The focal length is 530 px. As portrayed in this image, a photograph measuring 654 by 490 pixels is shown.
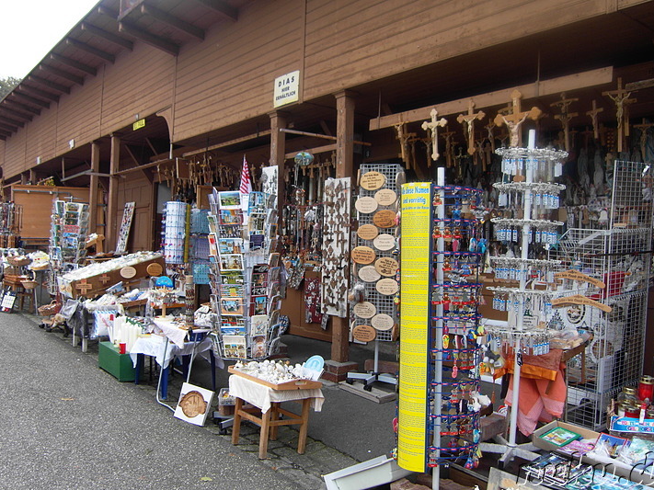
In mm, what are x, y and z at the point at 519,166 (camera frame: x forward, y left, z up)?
(4141, -1479, 602)

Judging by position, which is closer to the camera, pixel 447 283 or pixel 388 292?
pixel 447 283

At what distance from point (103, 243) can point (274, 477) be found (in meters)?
14.0

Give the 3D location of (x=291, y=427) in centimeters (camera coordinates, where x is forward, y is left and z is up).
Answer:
(580, 39, -200)

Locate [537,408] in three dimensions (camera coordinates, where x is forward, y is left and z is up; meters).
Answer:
(4.29, -1.68, -1.31)

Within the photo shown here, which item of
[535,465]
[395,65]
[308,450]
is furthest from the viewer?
[395,65]

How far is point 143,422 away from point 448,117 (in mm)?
5328

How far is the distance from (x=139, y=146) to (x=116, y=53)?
3311 mm

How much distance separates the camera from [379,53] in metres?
6.73

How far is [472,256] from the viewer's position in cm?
394

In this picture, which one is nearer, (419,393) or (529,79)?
(419,393)

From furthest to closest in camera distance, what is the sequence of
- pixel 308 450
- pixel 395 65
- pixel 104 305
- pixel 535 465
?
1. pixel 104 305
2. pixel 395 65
3. pixel 308 450
4. pixel 535 465

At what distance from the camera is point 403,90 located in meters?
7.61

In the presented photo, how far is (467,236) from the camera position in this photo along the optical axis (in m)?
4.06

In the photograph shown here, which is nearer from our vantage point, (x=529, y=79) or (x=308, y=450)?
(x=308, y=450)

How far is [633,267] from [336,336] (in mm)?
3657

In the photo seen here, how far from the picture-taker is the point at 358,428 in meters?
5.63

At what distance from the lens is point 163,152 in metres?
16.7

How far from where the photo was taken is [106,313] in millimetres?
8435

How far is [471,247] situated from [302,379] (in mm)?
2061

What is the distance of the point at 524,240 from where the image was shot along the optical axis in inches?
158

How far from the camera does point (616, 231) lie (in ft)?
17.6

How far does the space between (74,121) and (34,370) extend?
1165 centimetres
